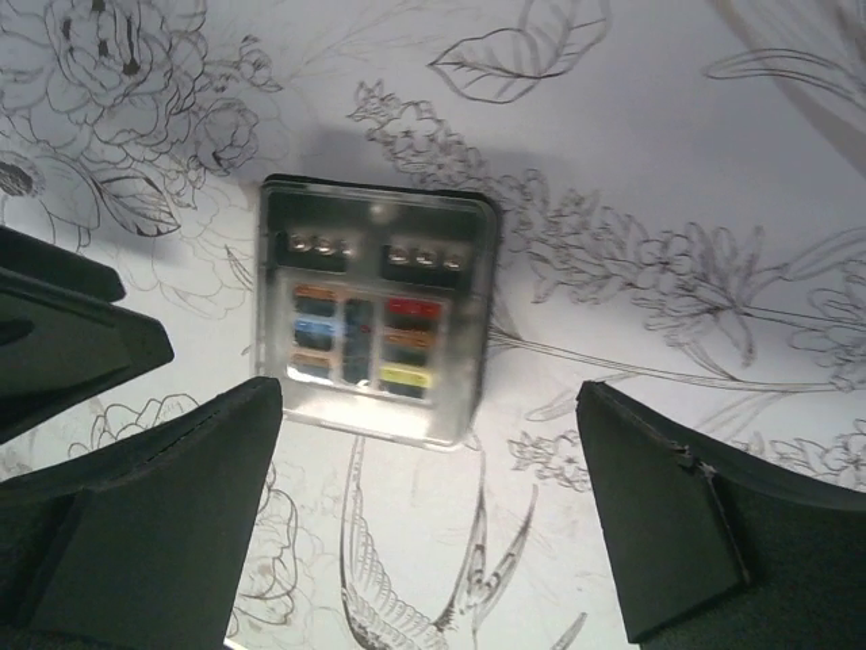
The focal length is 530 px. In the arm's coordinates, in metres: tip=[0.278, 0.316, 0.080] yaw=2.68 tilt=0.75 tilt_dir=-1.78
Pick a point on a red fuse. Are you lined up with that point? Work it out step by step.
Red fuse: pixel (398, 305)
Going straight down, the gripper lands at: (447, 362)
Error right in the picture ≈ -0.017 m
Error up in the picture ≈ 0.021 m
Picture right, in the arm's axes = (cos(yaw), sin(yaw)) = (cos(2.68), sin(2.68)) = (-0.895, 0.445)
Picture up, in the arm's axes = (-sin(yaw), cos(yaw)) = (-0.445, -0.895)
Move = error right · picture right + error up · picture up = -0.017 · (-0.895, 0.445) + 0.021 · (-0.445, -0.895) = (0.006, -0.026) m
Target = tip + move = (0.278, 0.316) + (0.006, -0.026) = (0.284, 0.290) m
Length of the move = √(0.006² + (-0.026)²) = 0.027 m
Lined up (within 0.02 m)? 0.027 ≥ 0.02, so no
